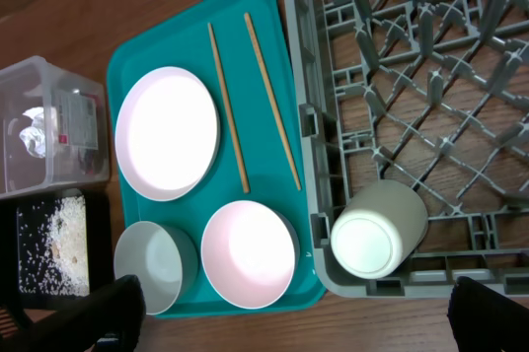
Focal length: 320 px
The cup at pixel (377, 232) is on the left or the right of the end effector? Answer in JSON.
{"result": "right"}

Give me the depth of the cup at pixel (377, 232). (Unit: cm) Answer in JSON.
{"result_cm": 23.5}

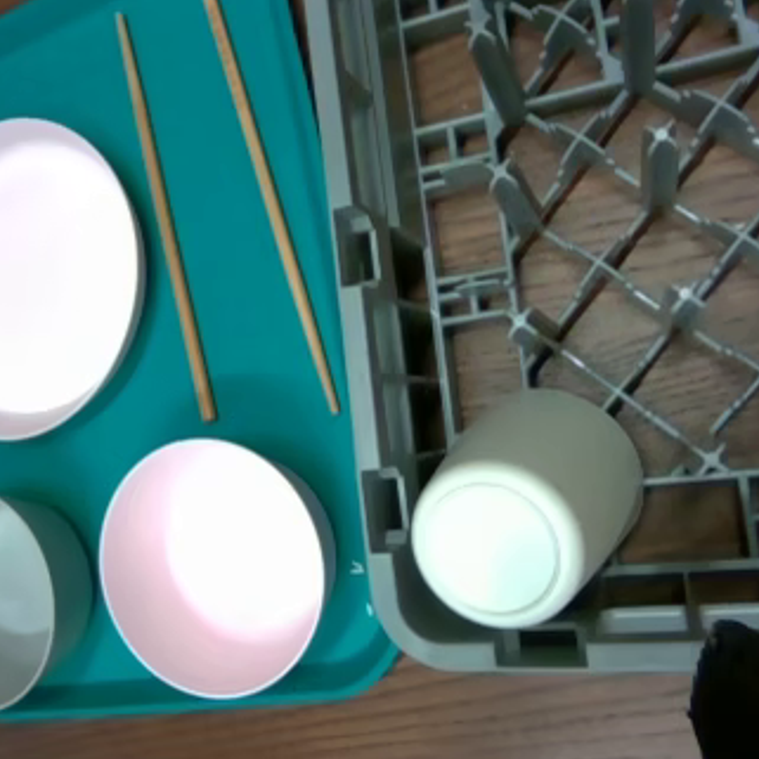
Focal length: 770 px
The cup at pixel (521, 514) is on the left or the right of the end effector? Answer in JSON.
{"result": "right"}

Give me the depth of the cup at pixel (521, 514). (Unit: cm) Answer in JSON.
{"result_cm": 23.5}

